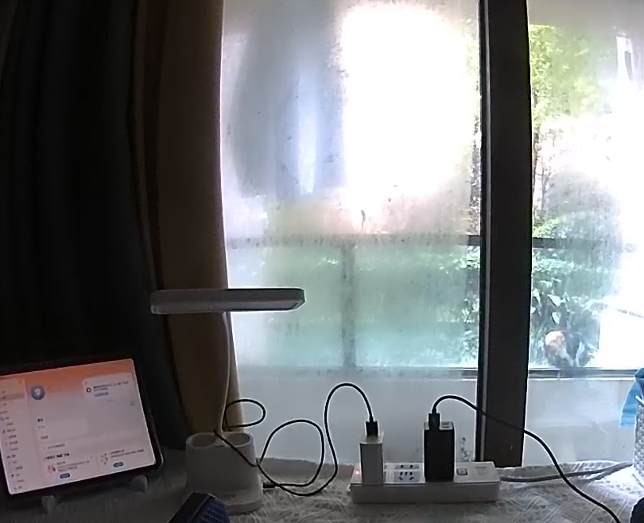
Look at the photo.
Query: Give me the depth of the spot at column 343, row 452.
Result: Its depth is about 779 mm.
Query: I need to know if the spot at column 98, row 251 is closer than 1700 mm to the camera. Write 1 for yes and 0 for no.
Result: 1
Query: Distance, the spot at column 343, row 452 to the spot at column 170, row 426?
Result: I get 293 mm.
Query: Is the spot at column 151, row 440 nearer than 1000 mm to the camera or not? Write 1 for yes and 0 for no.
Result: 1
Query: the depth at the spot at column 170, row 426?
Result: Depth: 692 mm.
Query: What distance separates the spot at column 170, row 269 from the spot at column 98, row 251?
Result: Just about 132 mm.
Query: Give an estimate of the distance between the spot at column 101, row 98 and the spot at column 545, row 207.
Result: Straight line: 689 mm.
